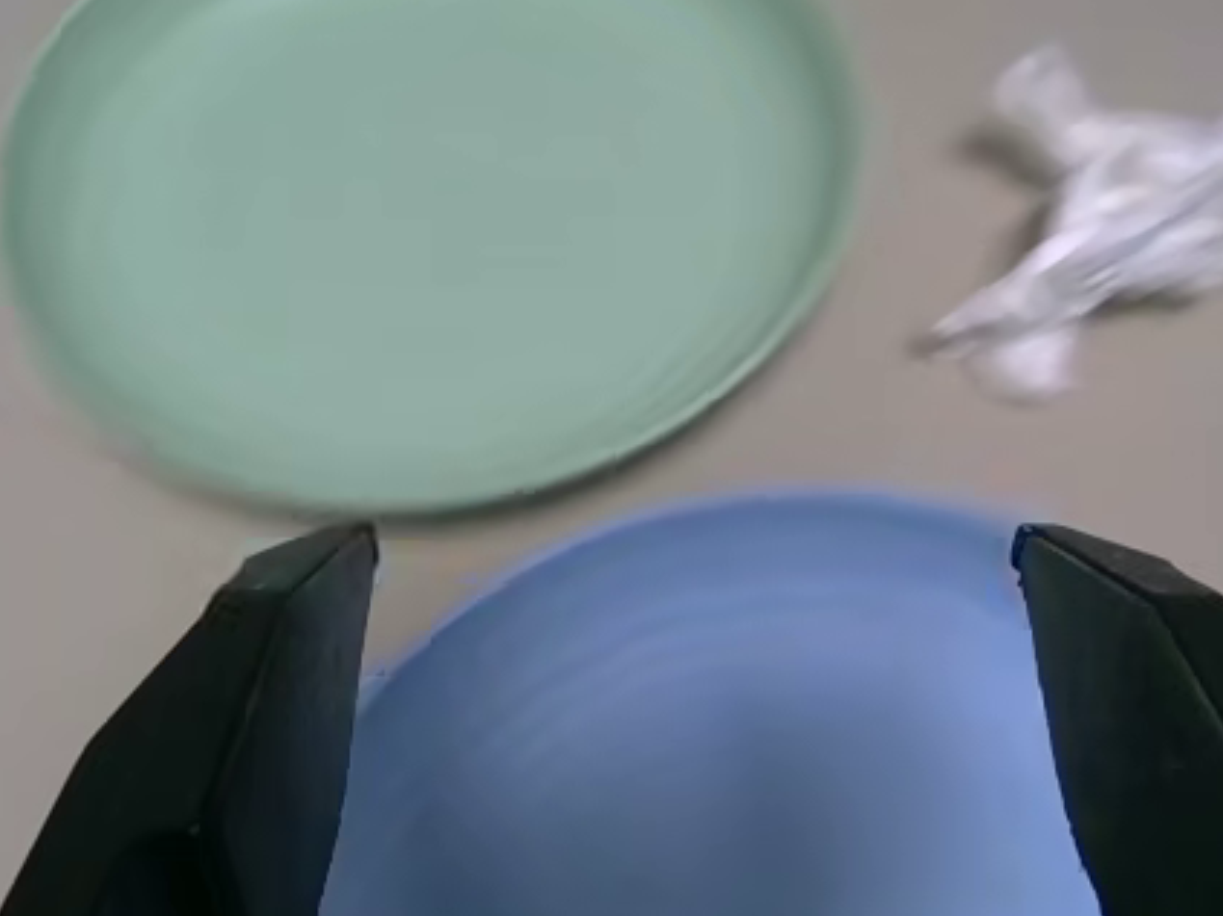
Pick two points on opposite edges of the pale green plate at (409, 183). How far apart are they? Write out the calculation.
Real size ≈ 18.6 cm
Opposite edges: (4, 183), (851, 183)
Size in pixels = 851 − 4 = 847 px
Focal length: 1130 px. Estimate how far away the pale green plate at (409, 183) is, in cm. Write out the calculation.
Distance from the camera = focal length × real size / size in pixels = 1130 × 18.6 / 847 = 24.8 cm
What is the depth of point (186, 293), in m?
0.250
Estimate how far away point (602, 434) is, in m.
0.223
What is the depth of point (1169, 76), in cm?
28.1
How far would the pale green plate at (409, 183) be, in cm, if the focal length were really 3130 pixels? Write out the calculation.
Distance from the camera = focal length × real size / size in pixels = 3130 × 18.6 / 847 = 68.7 cm
